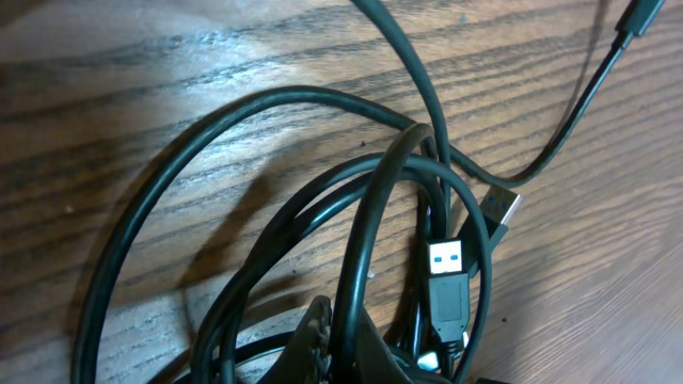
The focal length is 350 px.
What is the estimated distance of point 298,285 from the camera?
115mm

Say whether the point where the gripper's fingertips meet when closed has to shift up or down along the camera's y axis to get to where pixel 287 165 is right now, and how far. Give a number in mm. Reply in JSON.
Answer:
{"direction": "up", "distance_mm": 42}

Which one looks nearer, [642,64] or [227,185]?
[227,185]

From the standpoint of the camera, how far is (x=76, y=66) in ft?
0.240

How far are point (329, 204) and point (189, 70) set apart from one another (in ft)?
0.159

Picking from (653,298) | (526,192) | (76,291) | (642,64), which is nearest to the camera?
(76,291)

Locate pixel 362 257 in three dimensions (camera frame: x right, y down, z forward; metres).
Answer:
(0.004, 0.014, 0.073)

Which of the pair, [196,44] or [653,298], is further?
[653,298]

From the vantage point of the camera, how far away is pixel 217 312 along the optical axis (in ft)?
0.306

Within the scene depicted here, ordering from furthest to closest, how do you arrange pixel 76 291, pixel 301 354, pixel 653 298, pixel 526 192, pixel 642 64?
pixel 653 298 → pixel 642 64 → pixel 526 192 → pixel 76 291 → pixel 301 354

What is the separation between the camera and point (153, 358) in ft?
0.315

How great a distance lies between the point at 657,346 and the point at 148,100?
51.4cm

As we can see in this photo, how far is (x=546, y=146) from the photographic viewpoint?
173 mm

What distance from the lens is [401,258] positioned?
13.7 cm

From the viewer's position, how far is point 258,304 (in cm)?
10.9

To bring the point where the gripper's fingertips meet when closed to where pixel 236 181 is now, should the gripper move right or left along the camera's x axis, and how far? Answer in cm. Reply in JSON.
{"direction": "left", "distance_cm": 2.9}

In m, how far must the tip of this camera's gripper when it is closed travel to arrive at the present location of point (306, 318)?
0.019

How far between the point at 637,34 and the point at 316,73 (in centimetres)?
15.9

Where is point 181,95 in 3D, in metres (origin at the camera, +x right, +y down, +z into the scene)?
(-0.039, -0.024, 0.085)

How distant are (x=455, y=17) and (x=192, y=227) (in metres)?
0.113

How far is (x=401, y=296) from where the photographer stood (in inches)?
5.60

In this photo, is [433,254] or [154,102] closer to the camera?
[154,102]

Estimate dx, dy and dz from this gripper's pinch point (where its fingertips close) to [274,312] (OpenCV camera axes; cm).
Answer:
(-2.1, 0.5, 1.8)

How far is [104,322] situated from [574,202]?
0.229 metres

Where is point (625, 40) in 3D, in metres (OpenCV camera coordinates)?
(0.133, -0.072, 0.161)

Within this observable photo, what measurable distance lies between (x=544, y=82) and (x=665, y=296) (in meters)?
0.331

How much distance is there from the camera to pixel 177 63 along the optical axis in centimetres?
8.3
